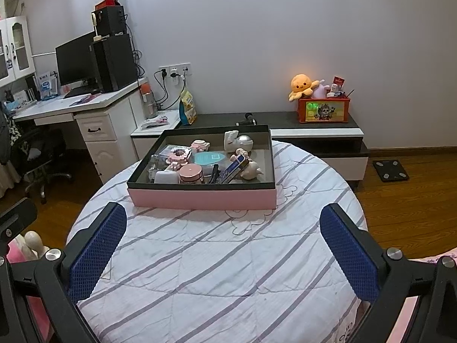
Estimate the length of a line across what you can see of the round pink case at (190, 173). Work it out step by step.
Physical size ≈ 4.6 cm
Endpoints: (178, 173), (202, 173)
Apparent size = 202 - 178 = 24 px
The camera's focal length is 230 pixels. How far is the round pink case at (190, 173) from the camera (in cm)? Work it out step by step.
Distance from the camera = focal length * physical size / apparent size = 230 * 4.6 / 24 = 44.1 cm
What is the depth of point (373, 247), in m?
0.07
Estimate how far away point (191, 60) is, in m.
1.54
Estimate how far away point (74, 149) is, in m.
2.16
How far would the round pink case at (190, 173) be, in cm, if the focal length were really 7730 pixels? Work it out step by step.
Distance from the camera = focal length * physical size / apparent size = 7730 * 4.6 / 24 = 1481.6 cm
